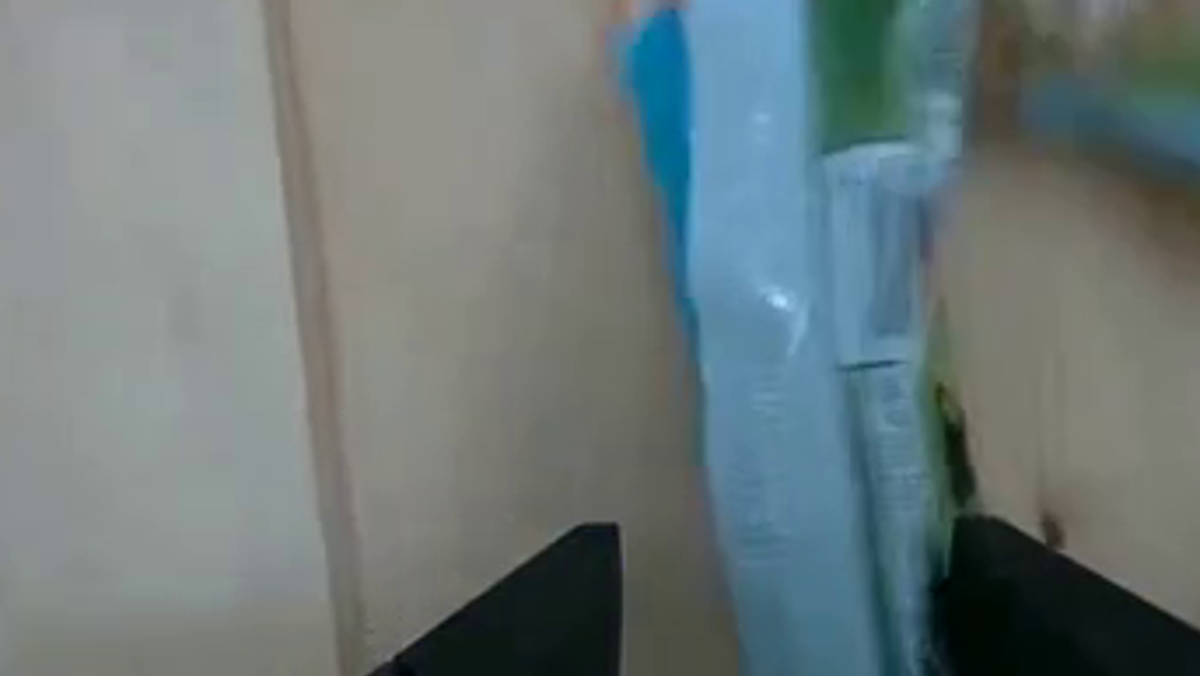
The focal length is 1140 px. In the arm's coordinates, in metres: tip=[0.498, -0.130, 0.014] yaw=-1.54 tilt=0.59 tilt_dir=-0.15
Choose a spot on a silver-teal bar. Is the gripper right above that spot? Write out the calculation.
Silver-teal bar: pixel (816, 474)
Going straight down, the gripper lands at: (794, 576)
Gap right in the image ≈ -0.001 m
Gap up in the image ≈ 0.008 m
Image right, in the arm's axes = (cos(yaw), sin(yaw)) = (cos(-1.54), sin(-1.54)) = (0.031, -1.000)
Image up, in the arm's axes = (-sin(yaw), cos(yaw)) = (1.000, 0.031)
Move = gap right * image right + gap up * image up = -0.001 * (0.031, -1.000) + 0.008 * (1.000, 0.031) = (0.008, 0.001) m
Goal = tip + move = (0.498, -0.130) + (0.008, 0.001) = (0.506, -0.129) m
Length of the move = sqrt(0.008^2 + 0.001^2) = 0.008 m
Lined up (within 0.02 m)? 0.008 < 0.02, so yes
